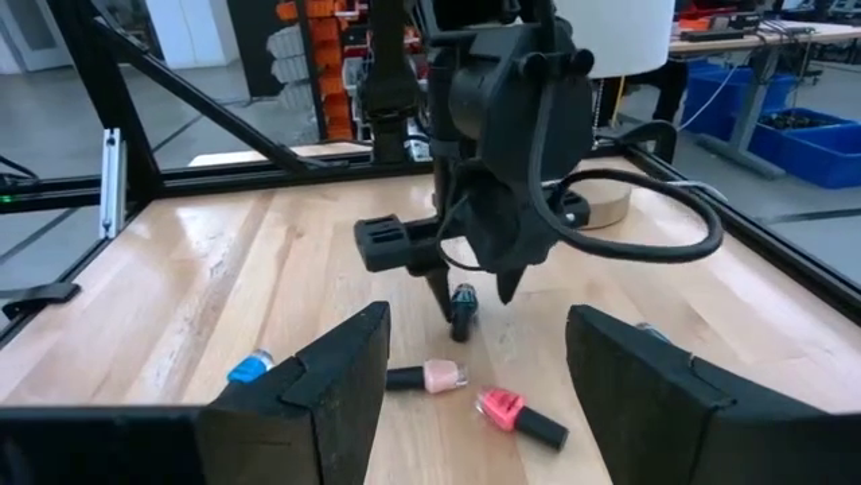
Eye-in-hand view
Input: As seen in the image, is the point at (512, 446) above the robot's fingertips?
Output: no
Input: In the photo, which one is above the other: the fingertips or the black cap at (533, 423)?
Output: the fingertips
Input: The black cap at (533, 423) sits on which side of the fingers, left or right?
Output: right
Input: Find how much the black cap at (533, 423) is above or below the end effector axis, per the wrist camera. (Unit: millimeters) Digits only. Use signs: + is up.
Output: -147
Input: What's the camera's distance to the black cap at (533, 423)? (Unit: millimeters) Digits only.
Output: 275
